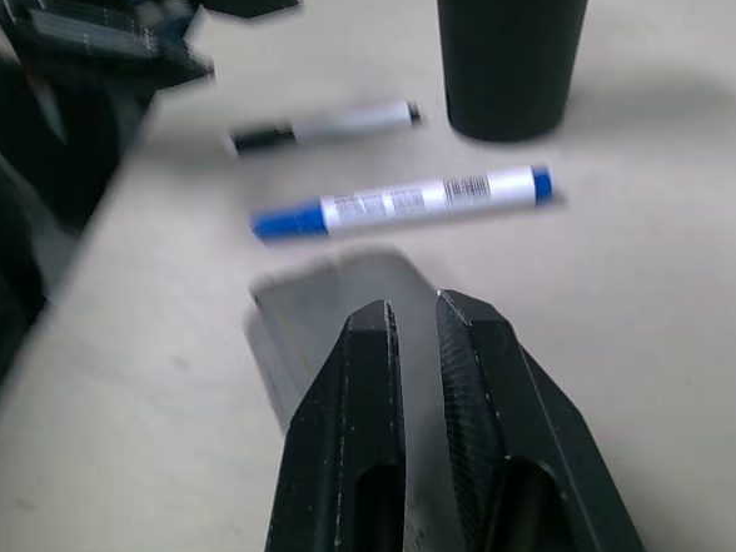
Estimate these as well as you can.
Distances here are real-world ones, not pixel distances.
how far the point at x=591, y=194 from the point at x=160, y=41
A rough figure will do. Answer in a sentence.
The direct distance between the point at x=591, y=194 and the point at x=160, y=41 works out to 184 mm.

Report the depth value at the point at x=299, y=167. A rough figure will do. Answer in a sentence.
The camera sees the point at x=299, y=167 at a depth of 272 mm.

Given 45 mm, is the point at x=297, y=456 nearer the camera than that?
no

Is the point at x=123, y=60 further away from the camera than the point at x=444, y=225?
no

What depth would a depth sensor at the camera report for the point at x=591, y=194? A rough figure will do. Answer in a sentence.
The depth of the point at x=591, y=194 is 219 mm.

